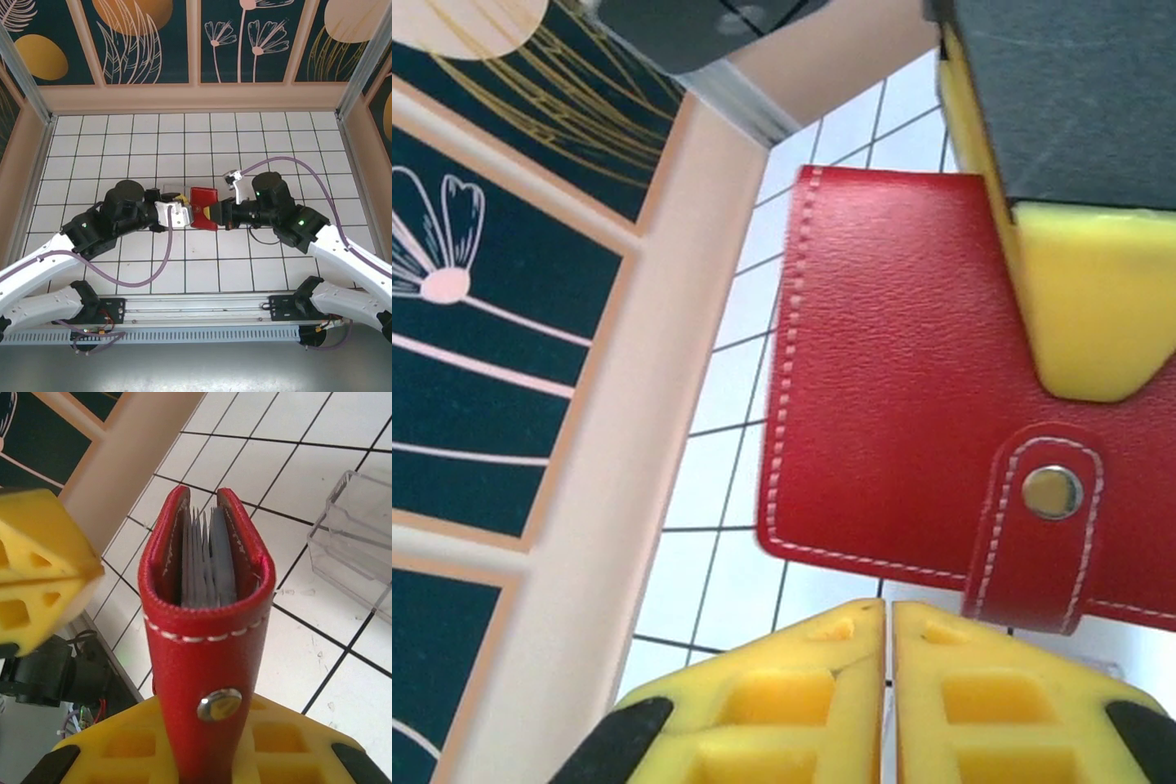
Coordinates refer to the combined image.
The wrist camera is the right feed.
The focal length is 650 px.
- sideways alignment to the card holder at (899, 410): Right: 2 millimeters
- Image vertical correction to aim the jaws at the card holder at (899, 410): Up
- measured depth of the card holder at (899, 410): 115 millimeters
